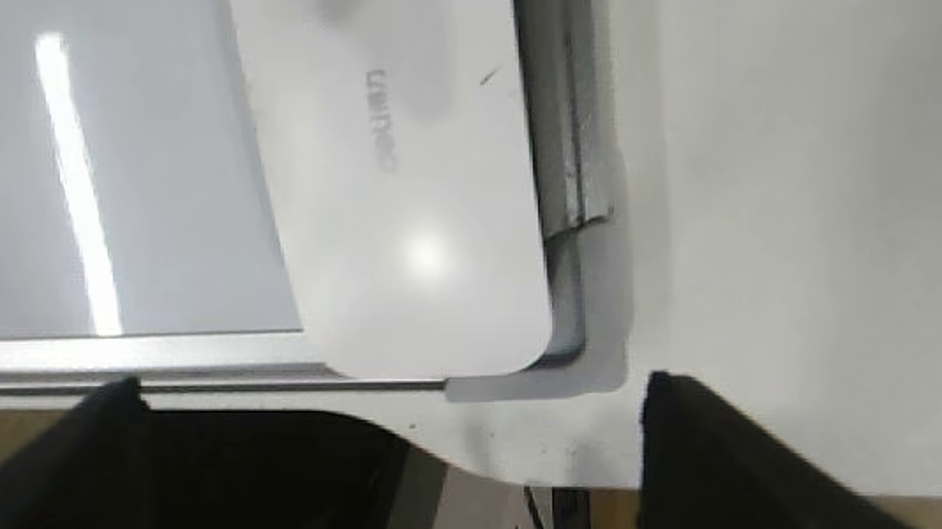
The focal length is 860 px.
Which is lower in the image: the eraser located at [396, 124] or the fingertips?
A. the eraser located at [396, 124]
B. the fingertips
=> B
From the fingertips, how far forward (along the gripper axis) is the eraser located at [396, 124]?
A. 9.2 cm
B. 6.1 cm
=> A
